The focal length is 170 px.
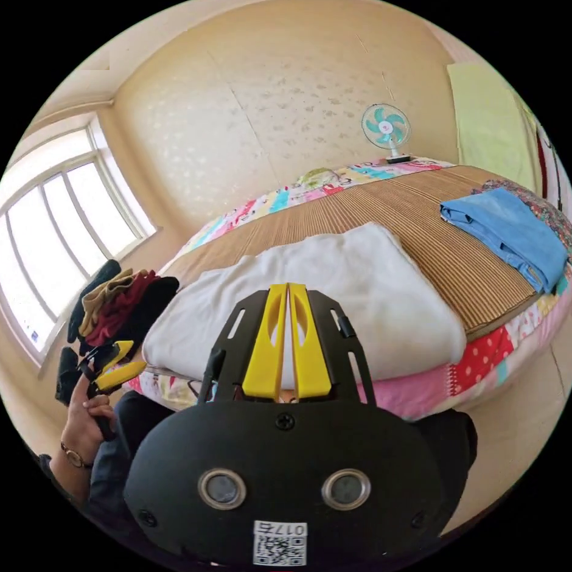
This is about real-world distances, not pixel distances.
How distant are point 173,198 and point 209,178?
1.868 ft

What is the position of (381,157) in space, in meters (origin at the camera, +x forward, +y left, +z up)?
(1.356, -1.015, 1.372)

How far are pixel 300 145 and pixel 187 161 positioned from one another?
4.126ft

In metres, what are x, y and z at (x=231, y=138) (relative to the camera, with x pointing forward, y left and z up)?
(1.347, 0.564, 1.531)

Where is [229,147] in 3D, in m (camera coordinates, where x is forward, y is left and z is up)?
(1.410, 0.598, 1.456)

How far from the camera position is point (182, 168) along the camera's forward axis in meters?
1.506

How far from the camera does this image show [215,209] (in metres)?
1.876

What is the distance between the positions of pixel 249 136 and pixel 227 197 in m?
0.729

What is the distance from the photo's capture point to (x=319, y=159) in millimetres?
1477

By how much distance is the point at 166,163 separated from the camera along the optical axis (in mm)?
1435

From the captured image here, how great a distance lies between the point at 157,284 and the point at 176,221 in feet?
5.916

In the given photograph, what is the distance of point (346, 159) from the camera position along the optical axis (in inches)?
56.92

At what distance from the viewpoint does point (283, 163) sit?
1534 millimetres

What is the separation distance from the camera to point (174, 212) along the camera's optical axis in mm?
1862

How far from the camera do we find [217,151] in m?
1.429

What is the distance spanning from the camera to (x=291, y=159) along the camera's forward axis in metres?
1.501
